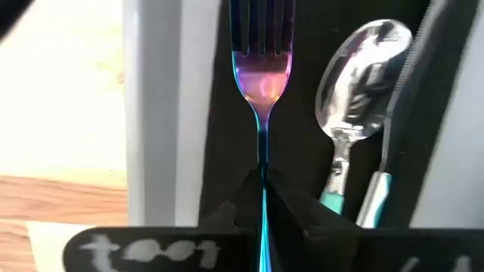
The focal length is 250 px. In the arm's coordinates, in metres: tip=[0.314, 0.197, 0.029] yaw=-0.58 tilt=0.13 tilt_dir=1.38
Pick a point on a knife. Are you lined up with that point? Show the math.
Knife: pixel (372, 203)
Spot straight below the gripper: (264, 161)
Error right in the picture ≈ 0.059 m
Error up in the picture ≈ -0.022 m
Picture right, in the arm's axes = (cos(yaw), sin(yaw)) = (cos(-0.58), sin(-0.58)) = (0.836, -0.548)
Picture up, in the arm's axes = (-sin(yaw), cos(yaw)) = (0.548, 0.836)
Move = error right * picture right + error up * picture up = 0.059 * (0.836, -0.548) + (-0.022) * (0.548, 0.836) = (0.037, -0.051) m
Goal = tip + move = (0.314, 0.197) + (0.037, -0.051) = (0.351, 0.146) m
Length of the move = sqrt(0.037^2 + (-0.051)^2) = 0.063 m
Lined up (within 0.02 m)? 0.063 >= 0.02, so no
